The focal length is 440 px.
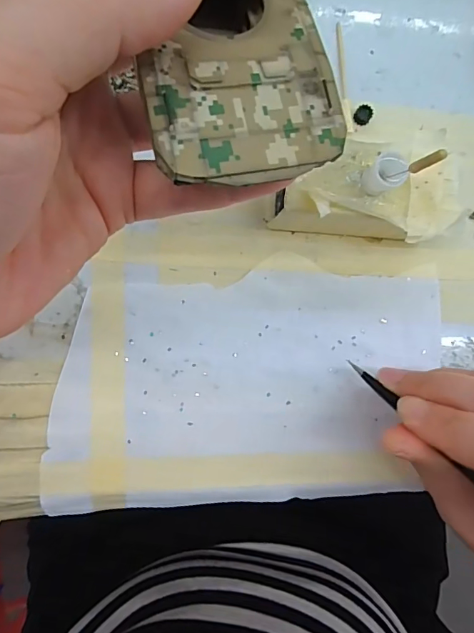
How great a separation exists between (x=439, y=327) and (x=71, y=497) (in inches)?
7.70

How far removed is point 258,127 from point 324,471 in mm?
161

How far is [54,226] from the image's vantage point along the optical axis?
127mm

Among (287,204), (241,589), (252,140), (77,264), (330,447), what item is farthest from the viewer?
(241,589)

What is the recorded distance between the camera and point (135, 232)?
8.18 inches

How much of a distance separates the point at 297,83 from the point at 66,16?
5.7 cm

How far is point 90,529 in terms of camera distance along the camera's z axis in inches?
15.56

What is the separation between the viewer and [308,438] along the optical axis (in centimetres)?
21.2

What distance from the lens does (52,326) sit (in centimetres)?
20.1

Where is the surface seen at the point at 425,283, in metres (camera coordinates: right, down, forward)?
(0.097, -0.017, 0.225)

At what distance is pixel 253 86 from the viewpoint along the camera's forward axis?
111 millimetres

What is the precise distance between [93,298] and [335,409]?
0.414ft

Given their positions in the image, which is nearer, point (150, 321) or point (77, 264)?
point (77, 264)

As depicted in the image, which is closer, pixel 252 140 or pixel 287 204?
pixel 252 140

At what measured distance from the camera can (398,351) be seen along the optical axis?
8.71 inches

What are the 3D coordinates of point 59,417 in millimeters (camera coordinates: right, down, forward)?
(-79, 45, 197)

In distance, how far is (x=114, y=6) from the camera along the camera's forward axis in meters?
0.087

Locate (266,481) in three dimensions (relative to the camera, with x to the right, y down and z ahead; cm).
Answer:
(1.4, 7.8, 20.8)

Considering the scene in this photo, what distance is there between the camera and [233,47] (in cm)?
11.4

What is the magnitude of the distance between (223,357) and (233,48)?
131 millimetres

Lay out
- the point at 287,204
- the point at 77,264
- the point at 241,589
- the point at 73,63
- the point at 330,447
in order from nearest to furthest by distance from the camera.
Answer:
the point at 73,63 < the point at 77,264 < the point at 287,204 < the point at 330,447 < the point at 241,589

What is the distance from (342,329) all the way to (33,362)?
0.481 ft
